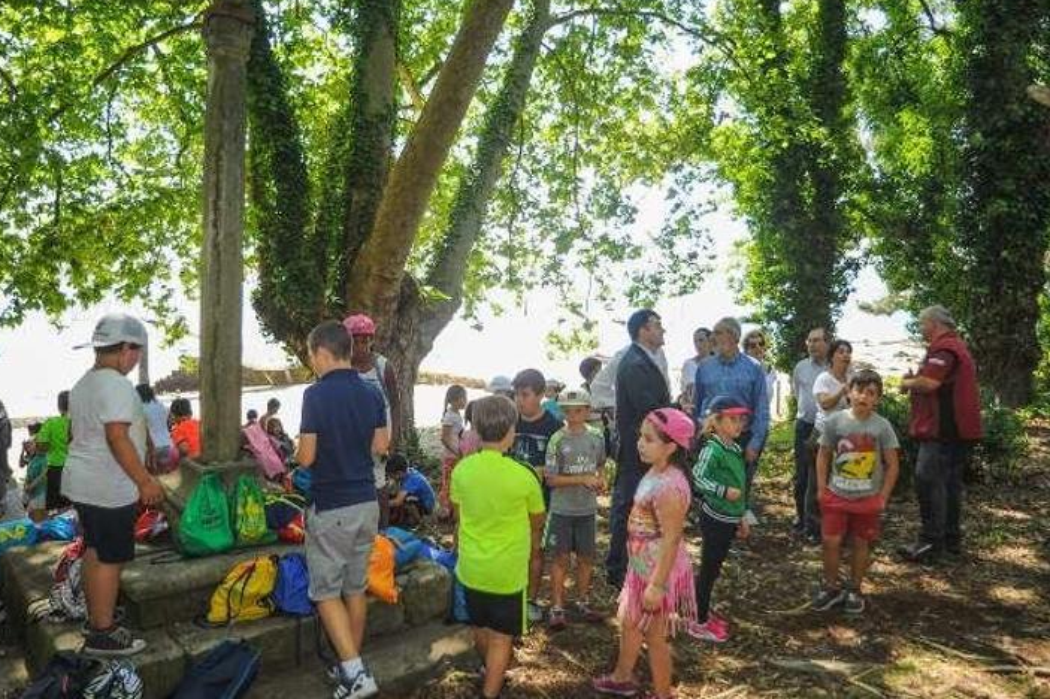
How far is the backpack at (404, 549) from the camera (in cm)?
535.5
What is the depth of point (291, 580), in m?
4.508
